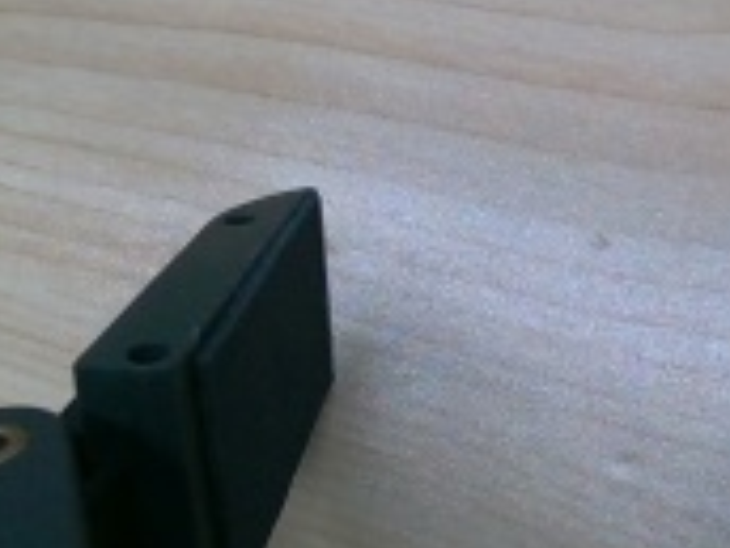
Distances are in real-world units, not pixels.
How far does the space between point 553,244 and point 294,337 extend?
3.7cm

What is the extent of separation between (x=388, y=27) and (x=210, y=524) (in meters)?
0.08

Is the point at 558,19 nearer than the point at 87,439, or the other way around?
the point at 87,439

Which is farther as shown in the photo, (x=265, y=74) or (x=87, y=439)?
(x=265, y=74)

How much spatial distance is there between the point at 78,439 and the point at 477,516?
0.04 metres

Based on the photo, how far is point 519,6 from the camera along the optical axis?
0.416 feet

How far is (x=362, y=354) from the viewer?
0.353ft

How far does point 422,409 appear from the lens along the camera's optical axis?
0.340ft

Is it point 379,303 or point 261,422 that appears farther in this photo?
point 379,303

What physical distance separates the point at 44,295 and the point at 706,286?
0.08m

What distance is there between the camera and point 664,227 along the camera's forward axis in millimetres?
108

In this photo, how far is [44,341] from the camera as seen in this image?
0.12 meters

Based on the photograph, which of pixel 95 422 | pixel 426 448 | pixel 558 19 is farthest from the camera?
pixel 558 19

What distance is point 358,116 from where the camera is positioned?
0.12 metres

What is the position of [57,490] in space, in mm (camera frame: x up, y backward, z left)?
(-14, -65, 19)

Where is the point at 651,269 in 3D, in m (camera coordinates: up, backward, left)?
(0.000, -0.106, -0.034)

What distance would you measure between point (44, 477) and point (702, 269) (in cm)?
7.3

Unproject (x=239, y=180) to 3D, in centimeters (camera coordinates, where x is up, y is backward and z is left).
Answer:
(1.2, -12.1, 1.5)

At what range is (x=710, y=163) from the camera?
0.363 ft

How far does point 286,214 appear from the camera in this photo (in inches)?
3.45

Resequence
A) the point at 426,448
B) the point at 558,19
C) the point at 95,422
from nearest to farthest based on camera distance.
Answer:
the point at 95,422
the point at 426,448
the point at 558,19

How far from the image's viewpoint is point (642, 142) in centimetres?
11.4
